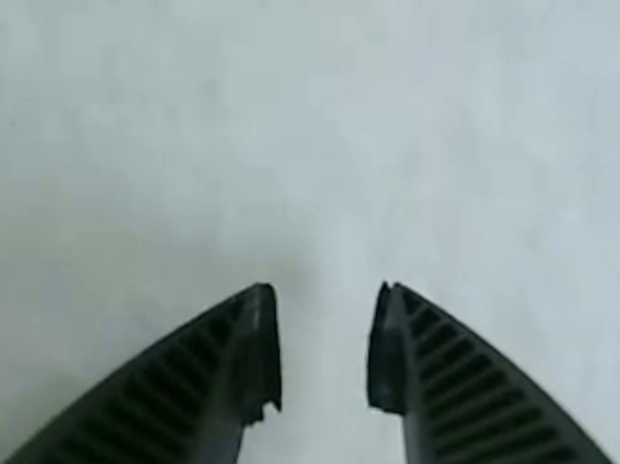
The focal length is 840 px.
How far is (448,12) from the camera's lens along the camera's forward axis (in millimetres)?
144

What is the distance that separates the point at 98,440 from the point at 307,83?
6.8 centimetres

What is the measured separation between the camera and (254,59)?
5.48 inches

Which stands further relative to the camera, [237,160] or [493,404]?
[237,160]

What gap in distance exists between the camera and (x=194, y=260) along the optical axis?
138 mm

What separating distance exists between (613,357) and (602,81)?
0.162 ft

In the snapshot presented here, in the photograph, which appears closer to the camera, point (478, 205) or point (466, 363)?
point (466, 363)

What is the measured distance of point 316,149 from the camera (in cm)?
14.1

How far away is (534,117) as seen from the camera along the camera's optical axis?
0.483ft

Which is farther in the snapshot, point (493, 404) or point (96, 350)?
point (96, 350)

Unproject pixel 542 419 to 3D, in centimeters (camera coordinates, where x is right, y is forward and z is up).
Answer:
(2.7, 9.9, -2.2)

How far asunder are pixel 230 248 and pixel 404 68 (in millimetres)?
42

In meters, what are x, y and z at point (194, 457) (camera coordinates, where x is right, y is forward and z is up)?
(-0.013, 0.098, -0.026)

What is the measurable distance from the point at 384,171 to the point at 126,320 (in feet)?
0.16

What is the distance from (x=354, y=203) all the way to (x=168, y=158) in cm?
3.2

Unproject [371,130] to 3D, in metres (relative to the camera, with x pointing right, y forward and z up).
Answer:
(0.010, 0.142, 0.017)

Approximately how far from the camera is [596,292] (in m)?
0.15

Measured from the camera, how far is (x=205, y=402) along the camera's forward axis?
4.19 inches

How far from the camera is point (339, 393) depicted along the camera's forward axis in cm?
14.3

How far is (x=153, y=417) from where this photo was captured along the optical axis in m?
0.10

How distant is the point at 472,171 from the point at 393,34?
0.089ft
